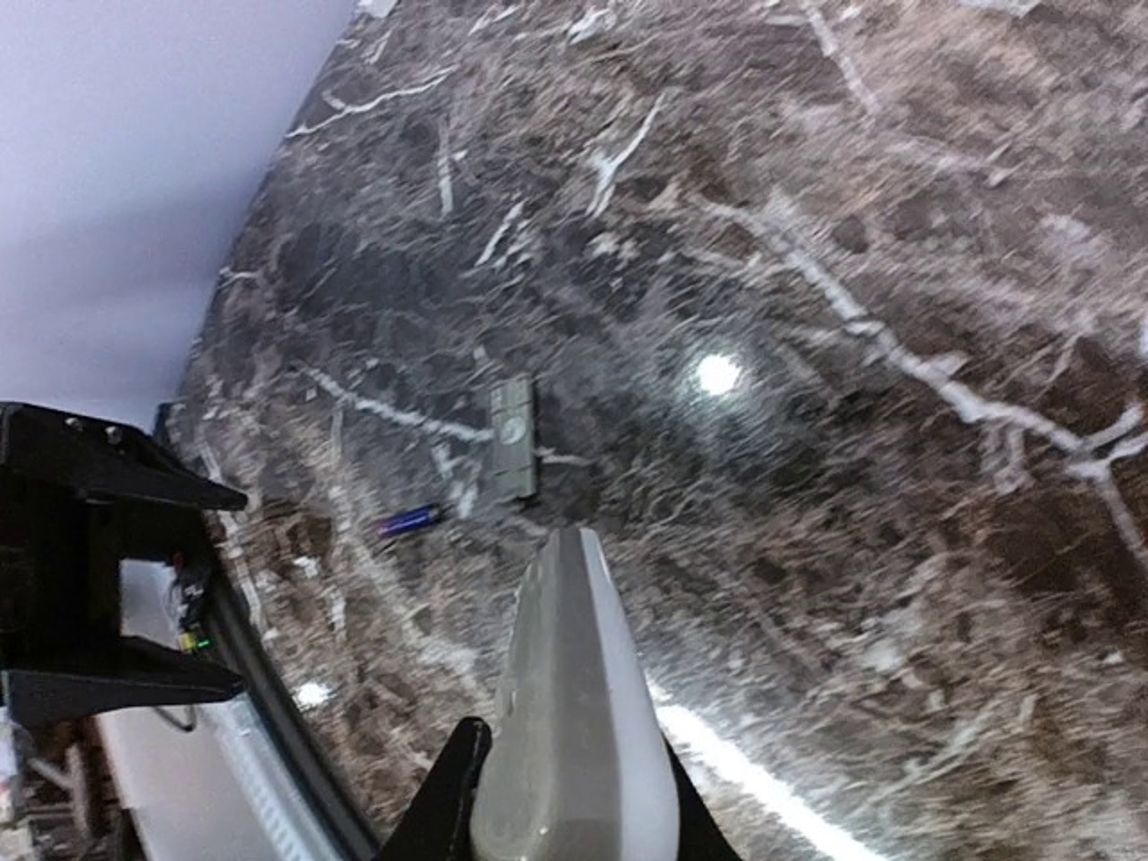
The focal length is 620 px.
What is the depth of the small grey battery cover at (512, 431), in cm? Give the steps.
Real size ≈ 5.5 cm
Edges: (511, 379), (514, 497)
Apparent size = √((514 - 511)² + (497 - 379)²) = 118 px
Distance from the camera = focal length × real size / apparent size = 620 × 5.5 / 118 = 28.9 cm
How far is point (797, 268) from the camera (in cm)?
21.1
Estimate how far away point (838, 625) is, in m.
0.18
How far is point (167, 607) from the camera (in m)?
0.52
